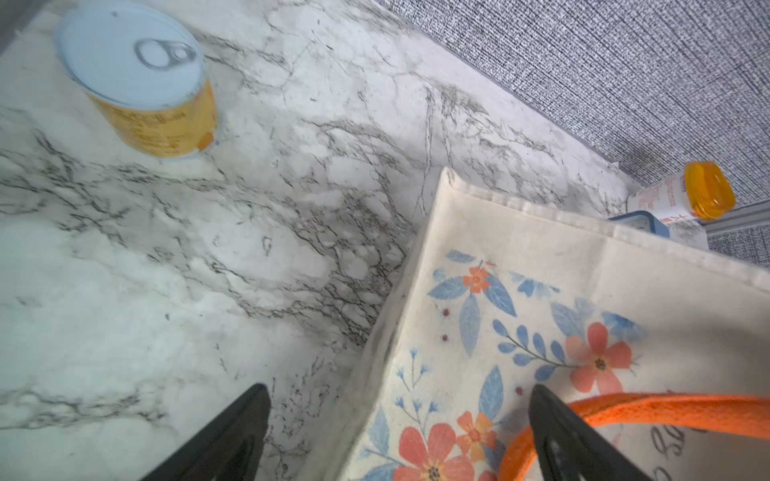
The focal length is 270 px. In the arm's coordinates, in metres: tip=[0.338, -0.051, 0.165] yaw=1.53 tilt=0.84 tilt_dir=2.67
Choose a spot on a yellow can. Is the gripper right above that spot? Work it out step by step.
Yellow can: pixel (142, 83)
Going straight down, the gripper lands at: (316, 354)
Error right in the image ~ -0.129 m
Error up in the image ~ 0.162 m
Image right, in the arm's axes = (cos(yaw), sin(yaw)) = (cos(1.53), sin(1.53)) = (0.041, 0.999)
Image up, in the arm's axes = (-sin(yaw), cos(yaw)) = (-0.999, 0.041)
Move = error right * image right + error up * image up = -0.129 * (0.041, 0.999) + 0.162 * (-0.999, 0.041) = (-0.167, -0.122) m
Goal = tip + move = (0.338, -0.051) + (-0.167, -0.122) = (0.171, -0.173) m
Length of the move = sqrt((-0.167)**2 + (-0.122)**2) = 0.207 m
Lined up (within 0.02 m)? 0.207 >= 0.02, so no
